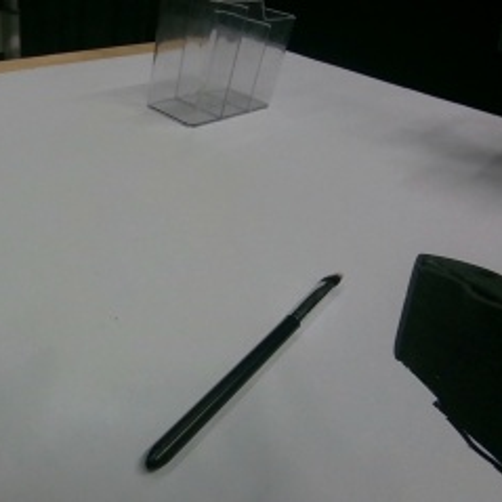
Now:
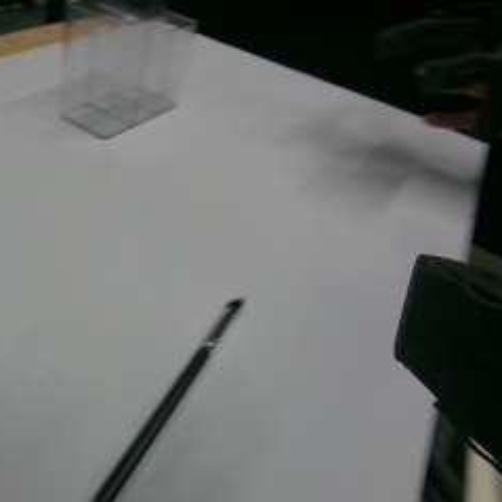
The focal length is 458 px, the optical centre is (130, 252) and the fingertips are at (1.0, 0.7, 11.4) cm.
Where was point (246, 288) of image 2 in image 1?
[343, 268]
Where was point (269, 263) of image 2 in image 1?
[370, 248]
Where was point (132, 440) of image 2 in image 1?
[198, 399]
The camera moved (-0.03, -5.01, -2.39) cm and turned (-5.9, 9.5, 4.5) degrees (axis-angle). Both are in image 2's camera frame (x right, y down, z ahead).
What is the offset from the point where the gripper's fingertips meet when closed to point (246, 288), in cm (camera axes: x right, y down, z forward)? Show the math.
Match in image 1: (343, 268)
Lens distortion: small
With the camera's turn undone = (343, 268) rotated by (5.9, -9.5, -4.5) degrees = (256, 208)
Parallax in y = 208 - 288 = -80 px
Pixels from centre = 208 - 252 = -44 px
Depth = (focal length * move down - pixels from centre * move ahead) / parallax = (458 * (-5.01) - (-44) * (-2.39)) / (-80) = (-2294.58 - 105.16) / (-80) = -2399.74 / (-80) = 30.0 cm
Right of the camera = (x - centre x) * depth / focal length = (246 - 130) * 30.0 / 458 = 7.6 cm
Down from the camera = (y - centre y) * depth / focal length = (288 - 252) * 30.0 / 458 = 2.4 cm
Offset = (right, down, depth) - fingertips = (7.6, 2.4, 30.0) - (1.0, 0.7, 11.4) = (6.6, 1.7, 18.6) cm
Between the fingers? no
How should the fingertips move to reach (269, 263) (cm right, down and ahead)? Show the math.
Match in image 1: (370, 248)
Lens distortion: small
With the camera's turn undone = (370, 248) rotated by (5.9, -9.5, -4.5) degrees = (279, 188)
Parallax in y = 188 - 263 = -75 px
Pixels from centre = 188 - 252 = -64 px
Depth = (focal length * move down - pixels from centre * move ahead) / parallax = (458 * (-5.01) - (-64) * (-2.39)) / (-75) = (-2294.58 - 152.96) / (-75) = -2447.54 / (-75) = 32.6 cm
Right of the camera = (x - centre x) * depth / focal length = (269 - 130) * 32.6 / 458 = 9.9 cm
Down from the camera = (y - centre y) * depth / focal length = (263 - 252) * 32.6 / 458 = 0.8 cm
Offset = (right, down, depth) - fingertips = (9.9, 0.8, 32.6) - (1.0, 0.7, 11.4) = (8.9, 0.1, 21.2) cm
Between the fingers? no
